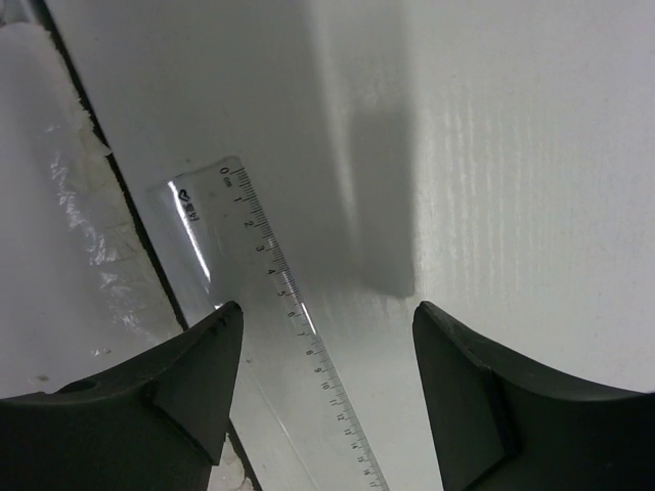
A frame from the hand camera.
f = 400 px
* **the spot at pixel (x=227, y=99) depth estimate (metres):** 0.123
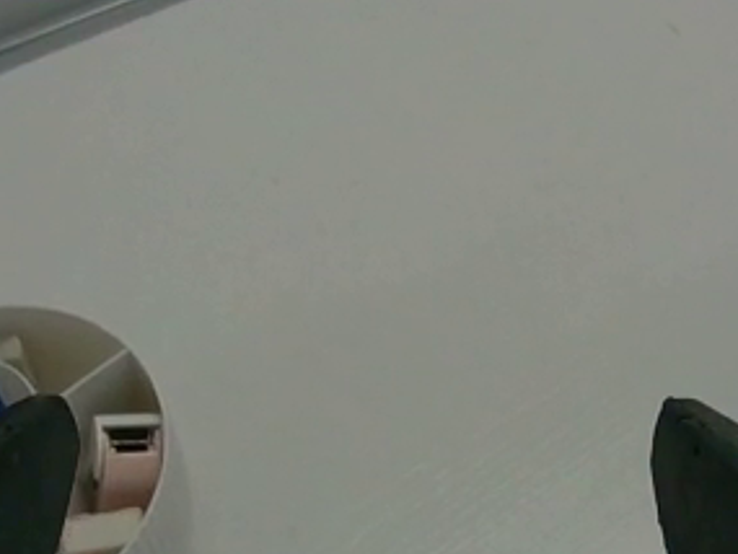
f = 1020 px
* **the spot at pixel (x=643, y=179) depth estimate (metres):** 0.593
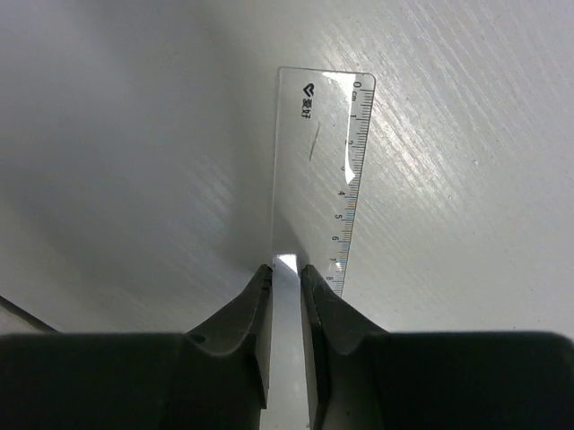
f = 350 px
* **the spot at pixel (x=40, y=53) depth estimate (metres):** 0.107
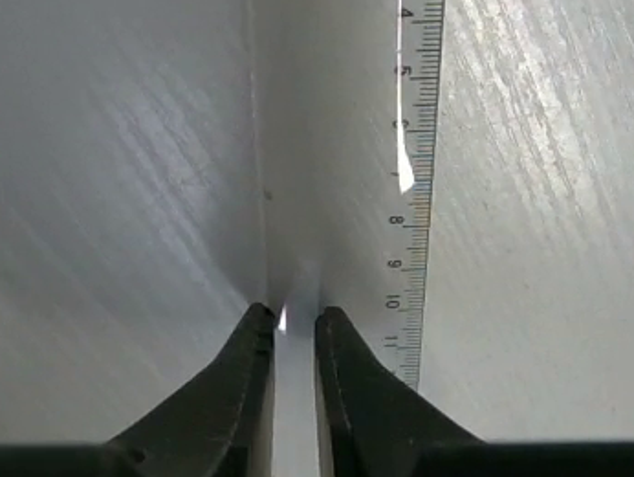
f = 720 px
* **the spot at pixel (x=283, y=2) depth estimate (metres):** 0.117
